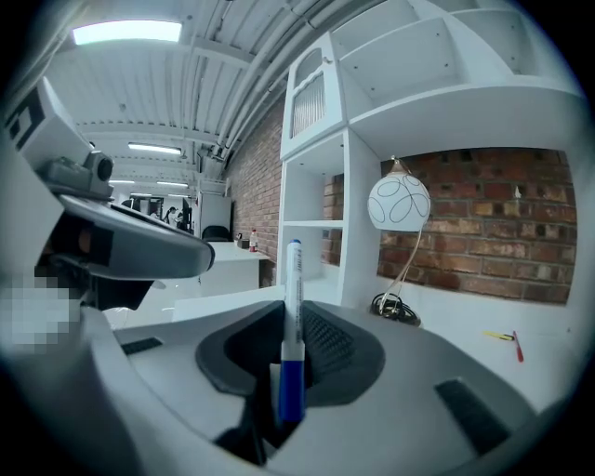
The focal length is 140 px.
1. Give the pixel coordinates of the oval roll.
No oval roll visible.
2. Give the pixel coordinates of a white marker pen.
(294, 316)
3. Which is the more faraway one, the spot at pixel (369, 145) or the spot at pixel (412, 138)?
The spot at pixel (369, 145).
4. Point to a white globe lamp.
(399, 203)
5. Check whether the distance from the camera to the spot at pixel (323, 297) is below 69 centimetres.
Yes.
